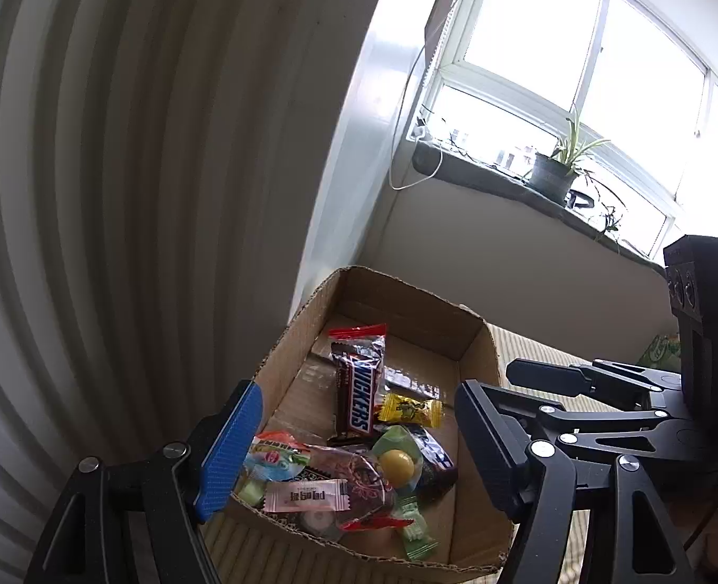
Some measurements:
Seen from the camera, the ribbed panel at column 102, row 212 lies at a depth of 16 centimetres.
Along the camera's viewing axis, the potted plant at column 555, row 175 is 74 centimetres out.
The camera sees the green wrapper at column 398, row 465 at a depth of 19 centimetres.
The estimated distance from the ribbed panel at column 102, row 212 to the open cardboard box at column 476, row 360 is 34 centimetres.
The scene depth at the yellow candy at column 410, row 410 is 24 centimetres.
A straight line from the yellow candy at column 410, row 410 to the green wrapper at column 398, row 465 would be 5 centimetres long.
Along the camera's viewing axis, point column 289, row 208 is 18 centimetres out.
The depth of point column 290, row 424 is 22 centimetres.
